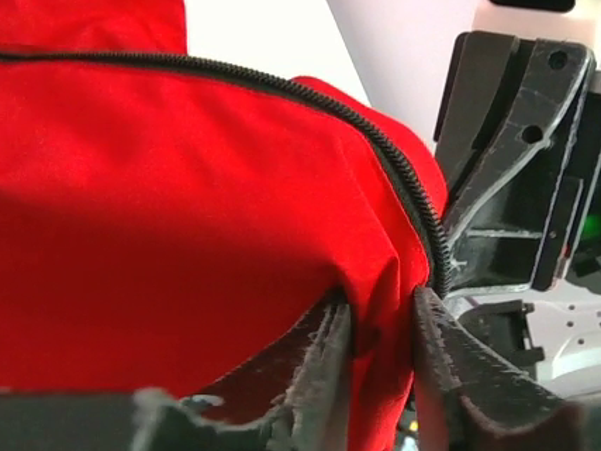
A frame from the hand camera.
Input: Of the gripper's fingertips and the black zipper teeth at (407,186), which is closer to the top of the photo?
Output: The black zipper teeth at (407,186).
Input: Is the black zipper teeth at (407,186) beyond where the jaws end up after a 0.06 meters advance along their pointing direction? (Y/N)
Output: N.
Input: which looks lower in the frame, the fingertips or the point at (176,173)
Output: The fingertips.
